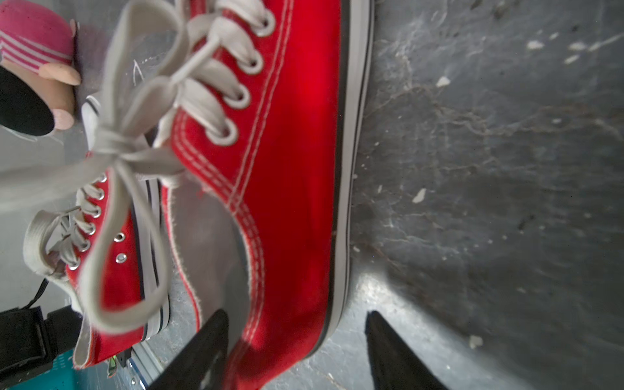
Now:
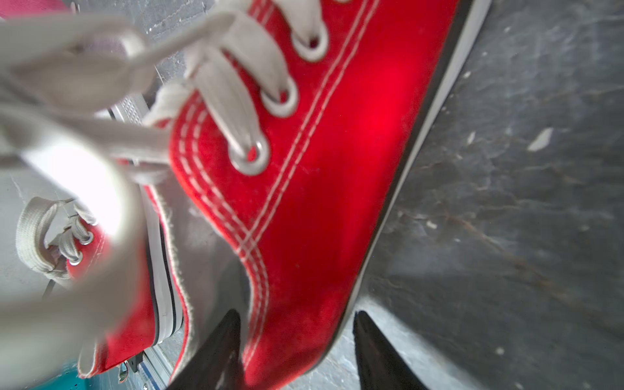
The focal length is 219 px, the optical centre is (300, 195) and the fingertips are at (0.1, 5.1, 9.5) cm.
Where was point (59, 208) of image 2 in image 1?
[60, 219]
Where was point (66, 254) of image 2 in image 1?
[65, 259]
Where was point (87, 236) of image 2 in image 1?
[85, 244]
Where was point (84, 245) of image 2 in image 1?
[81, 251]
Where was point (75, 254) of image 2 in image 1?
[73, 259]
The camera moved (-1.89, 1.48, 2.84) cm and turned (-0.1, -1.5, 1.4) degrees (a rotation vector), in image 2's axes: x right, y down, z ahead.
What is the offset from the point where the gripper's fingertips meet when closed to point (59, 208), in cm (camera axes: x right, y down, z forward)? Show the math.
Same point in image 1: (60, 219)
Lens distortion: small, but non-square pixels can throw off triangulation
Depth ≈ 16.8 cm
Right of the camera = (x − centre x) × depth / focal length = (59 − 300) × 16.8 / 219 = -18.5 cm
Down from the camera = (y − centre y) × depth / focal length = (208 − 195) × 16.8 / 219 = 1.0 cm
Offset = (right, down, depth) − fingertips = (-18.5, 1.0, 16.8) − (0.1, 5.1, 9.5) = (-18.6, -4.1, 7.3) cm
Is that point where the fingertips would close? no
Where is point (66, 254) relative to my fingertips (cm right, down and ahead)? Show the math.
Same point in image 1: (65, 259)
Lens distortion: small
Corrected for the turn = (65, 259) rotated by (0.1, 1.5, -1.4) degrees = (79, 262)
Parallax in x = 79 − 66 = 13 px
Pixels from centre = 79 − 300 = -221 px
Depth = (focal length × move right − pixels from centre × move ahead) / parallax = (219 × (-1.89) − (-221) × 2.84) / 13 = (-413.91 − (-627.64)) / 13 = 213.73 / 13 = 16.4 cm
Right of the camera ≈ -17.6 cm
Down from the camera ≈ 4.2 cm
Offset = (right, down, depth) − fingertips = (-17.6, 4.2, 16.4) − (0.1, 5.1, 9.5) = (-17.7, -0.9, 6.9) cm
Is that point where the fingertips would close? no
